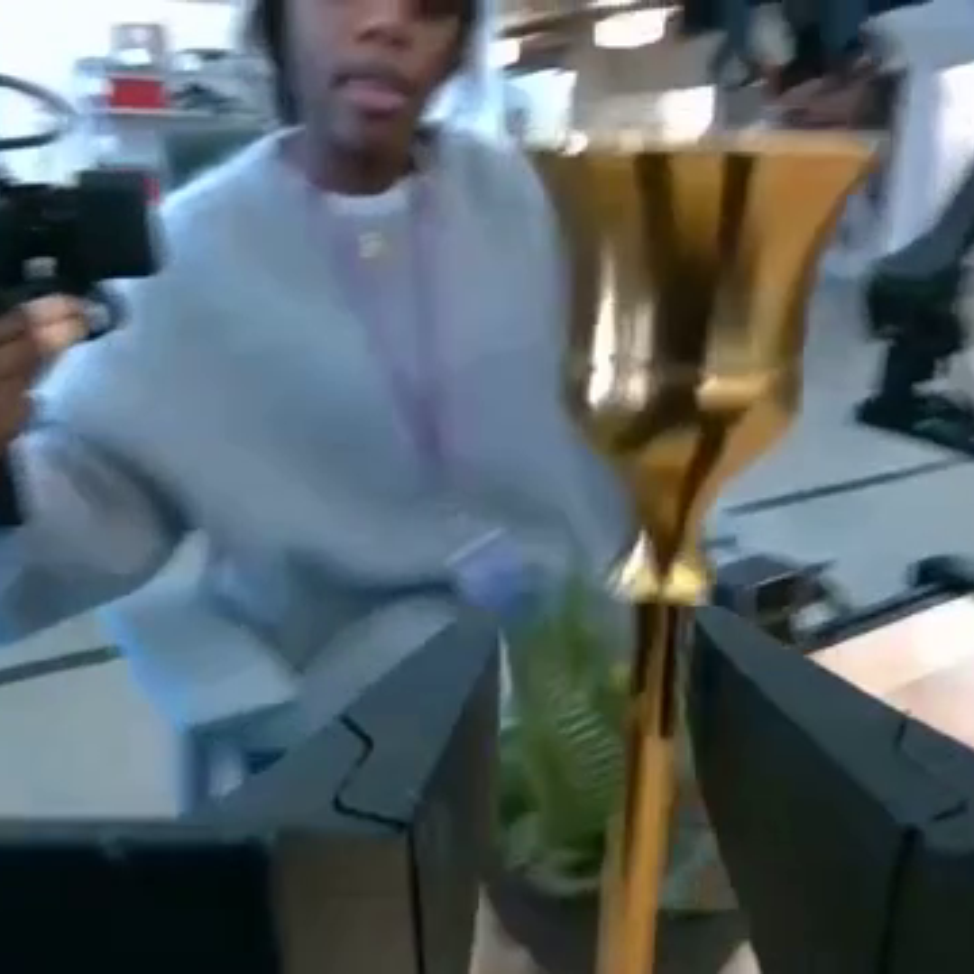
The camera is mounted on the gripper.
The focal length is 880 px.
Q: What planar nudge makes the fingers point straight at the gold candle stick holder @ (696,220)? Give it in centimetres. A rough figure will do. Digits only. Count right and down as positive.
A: [+1, -5]
